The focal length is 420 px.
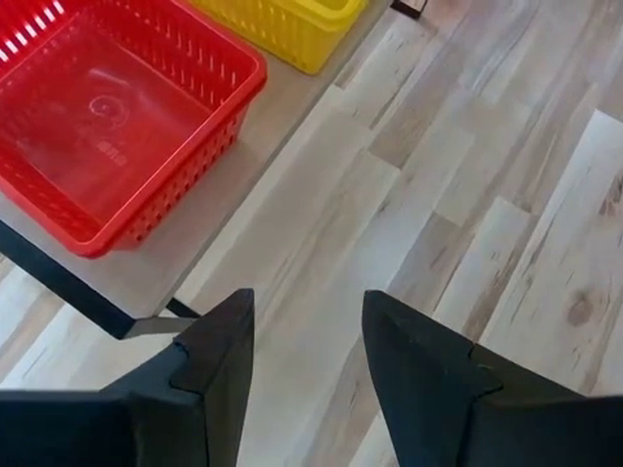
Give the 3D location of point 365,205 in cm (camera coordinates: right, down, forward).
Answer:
(4.9, -2.6, 39.8)

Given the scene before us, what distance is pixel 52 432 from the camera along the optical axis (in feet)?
0.11

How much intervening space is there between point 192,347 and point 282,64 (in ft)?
0.73

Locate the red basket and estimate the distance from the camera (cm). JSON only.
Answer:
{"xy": [82, 117], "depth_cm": 23.1}

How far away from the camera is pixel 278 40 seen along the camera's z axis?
0.24m

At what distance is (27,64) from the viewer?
0.23 metres

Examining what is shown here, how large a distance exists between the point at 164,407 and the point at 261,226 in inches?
13.49

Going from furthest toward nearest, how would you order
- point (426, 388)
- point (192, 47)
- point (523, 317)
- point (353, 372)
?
point (523, 317), point (353, 372), point (192, 47), point (426, 388)

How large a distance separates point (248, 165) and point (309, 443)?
0.23 m

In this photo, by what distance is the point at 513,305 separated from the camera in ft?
1.27

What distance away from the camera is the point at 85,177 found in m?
0.22

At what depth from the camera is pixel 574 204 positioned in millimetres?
422

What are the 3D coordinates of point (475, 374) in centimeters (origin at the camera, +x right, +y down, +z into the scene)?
(2.5, 2.2, 6.6)

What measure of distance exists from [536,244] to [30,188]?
40.5 centimetres

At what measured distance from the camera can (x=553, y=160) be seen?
43.3 centimetres

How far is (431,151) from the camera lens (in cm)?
42.2

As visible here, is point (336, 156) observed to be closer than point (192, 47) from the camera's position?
No

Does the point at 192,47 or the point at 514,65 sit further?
the point at 514,65
